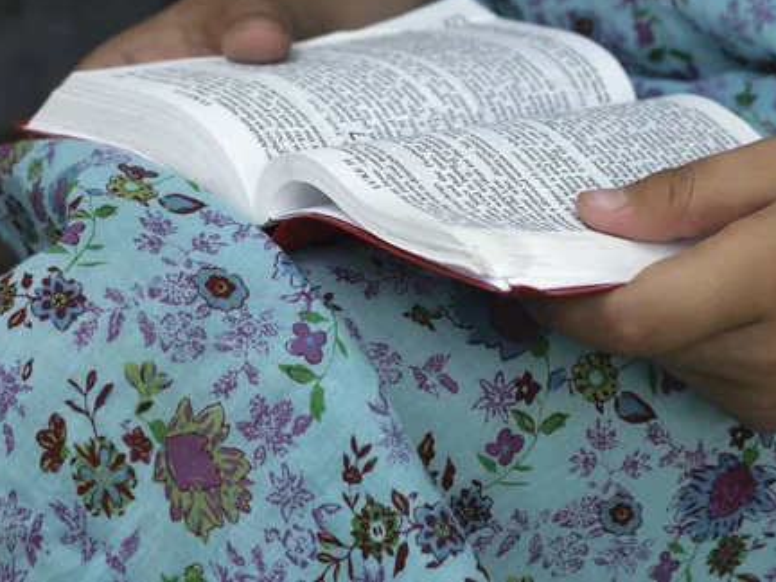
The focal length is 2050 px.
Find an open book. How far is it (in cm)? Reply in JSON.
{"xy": [417, 139], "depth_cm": 53.1}
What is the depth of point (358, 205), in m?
0.491
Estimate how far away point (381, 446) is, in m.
0.472
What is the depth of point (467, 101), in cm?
59.1
